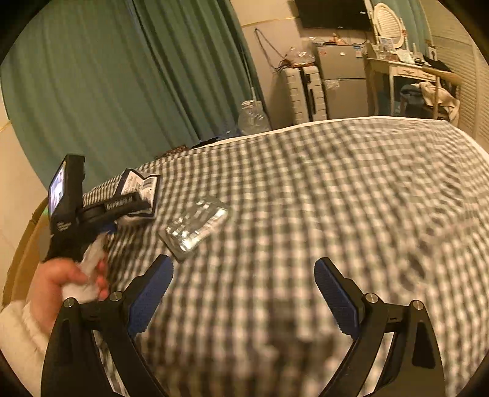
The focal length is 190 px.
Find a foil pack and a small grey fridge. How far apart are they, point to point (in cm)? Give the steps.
Foil pack: pixel (195, 226), depth ~ 24.0 cm
Small grey fridge: pixel (342, 82), depth ~ 108.7 cm
Gap across the image ~ 126.6 cm
Depth gap = 108.7 - 24.0 = 84.7 cm
Straight-line distance = sqrt(gap across the image**2 + depth gap**2) = sqrt(126.6**2 + 84.7**2) = 152.3 cm
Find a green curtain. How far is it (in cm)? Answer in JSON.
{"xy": [122, 76], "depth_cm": 98.3}
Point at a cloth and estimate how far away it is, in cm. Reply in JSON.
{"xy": [336, 183], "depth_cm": 21.9}
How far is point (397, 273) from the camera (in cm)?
12.5
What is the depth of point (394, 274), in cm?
12.5
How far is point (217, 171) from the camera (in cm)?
32.0
